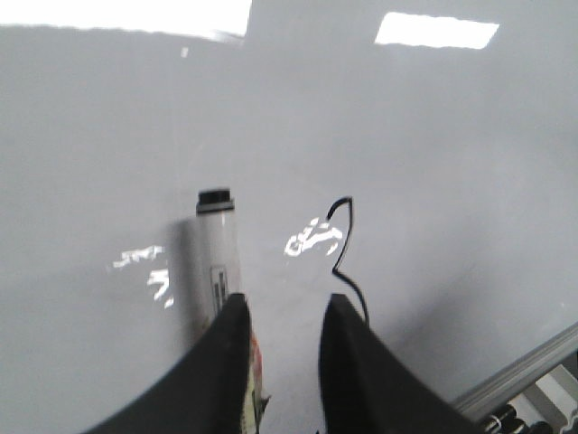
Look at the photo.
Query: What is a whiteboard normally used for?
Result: It is used for writing or drawing with markers that can be wiped off.
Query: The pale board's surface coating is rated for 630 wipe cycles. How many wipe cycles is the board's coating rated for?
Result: 630 wipe cycles
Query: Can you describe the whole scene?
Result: A smooth, pale grey board fills most of the view, with small bright reflections and a wavy black line on it. A pale stick with a black top stands near the middle, and two dark, blurry gripper fingers reach in from the bottom. A metallic edge with some dark items beside it runs across the lower right corner.
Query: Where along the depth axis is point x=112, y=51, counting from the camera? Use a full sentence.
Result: The estimated depth of point x=112, y=51 from the camera is 172 millimeters.
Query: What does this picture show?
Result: A dark two-fingered gripper is in front of a glossy pale board, with a pale marker-like stick with a black cap and a wavy black line in view.
